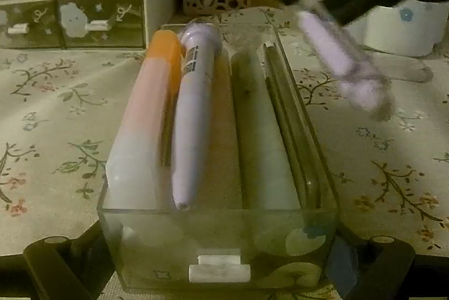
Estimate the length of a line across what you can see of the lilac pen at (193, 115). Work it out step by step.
Real size ≈ 1.3 cm
Edges: (174, 114), (211, 117)
Apparent size = √((211 − 174)² + (117 − 114)²) = 37 px
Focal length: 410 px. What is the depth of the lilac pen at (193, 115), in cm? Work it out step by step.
Depth = focal length × real size / apparent size = 410 × 1.3 / 37 = 14.4 cm
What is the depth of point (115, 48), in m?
0.309
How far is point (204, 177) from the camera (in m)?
0.119
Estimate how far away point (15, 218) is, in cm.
16.0
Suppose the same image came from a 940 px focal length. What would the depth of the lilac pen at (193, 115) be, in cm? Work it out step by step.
Depth = focal length × real size / apparent size = 940 × 1.3 / 37 = 33.0 cm
